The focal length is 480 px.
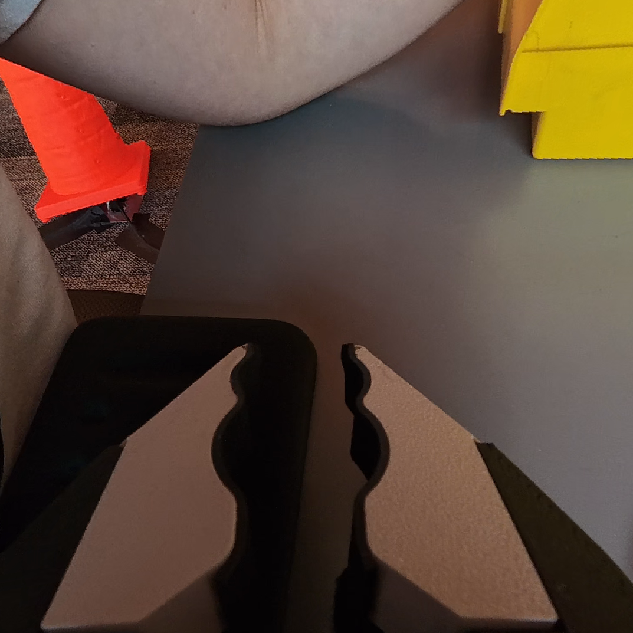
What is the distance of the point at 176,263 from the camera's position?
228mm

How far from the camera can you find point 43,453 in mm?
155

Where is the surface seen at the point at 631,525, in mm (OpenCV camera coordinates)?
(95, 64, 136)

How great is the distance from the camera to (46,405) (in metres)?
0.167

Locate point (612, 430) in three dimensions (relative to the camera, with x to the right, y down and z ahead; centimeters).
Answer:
(9.8, 3.9, 15.4)

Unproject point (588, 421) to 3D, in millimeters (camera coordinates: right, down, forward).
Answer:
(91, 37, 157)

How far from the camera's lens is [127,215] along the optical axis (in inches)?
51.46

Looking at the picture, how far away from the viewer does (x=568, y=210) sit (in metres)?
0.213

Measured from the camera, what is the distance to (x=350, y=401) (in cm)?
12.8

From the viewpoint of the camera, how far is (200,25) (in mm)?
216

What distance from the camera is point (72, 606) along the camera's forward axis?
5.9 centimetres

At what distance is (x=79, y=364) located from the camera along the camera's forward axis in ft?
0.579
